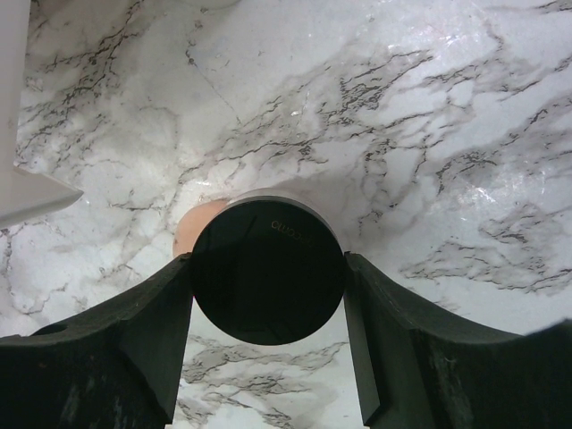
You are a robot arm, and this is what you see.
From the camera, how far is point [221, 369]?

approximately 8.7 in

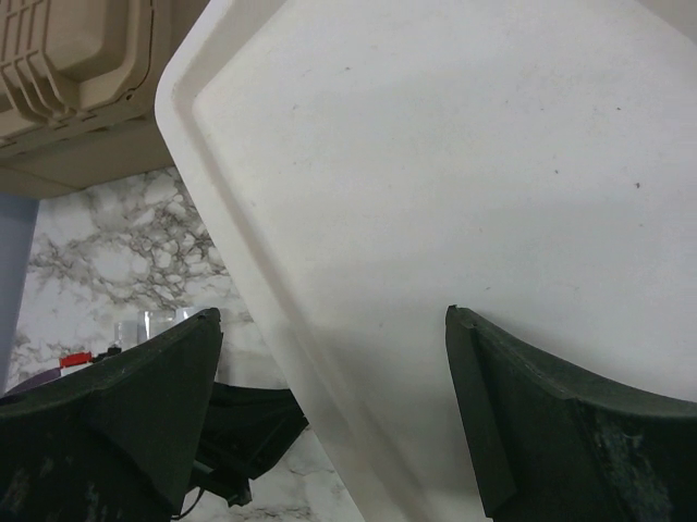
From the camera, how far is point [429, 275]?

approximately 6.1 in

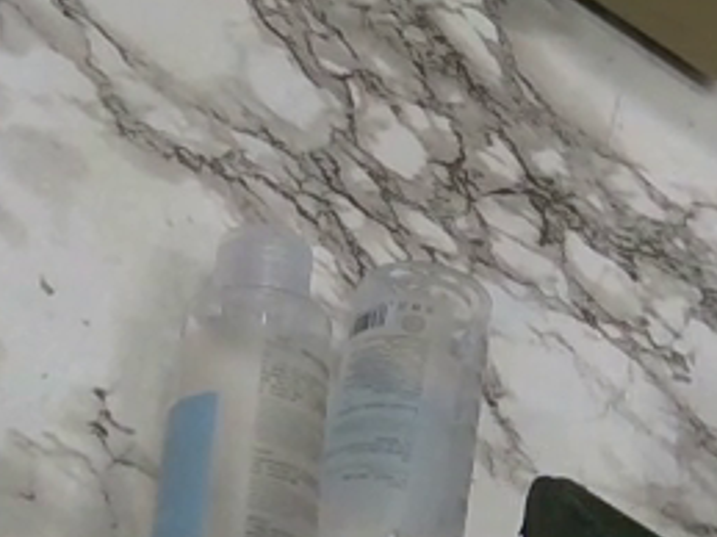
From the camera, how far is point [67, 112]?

approximately 12.6 in

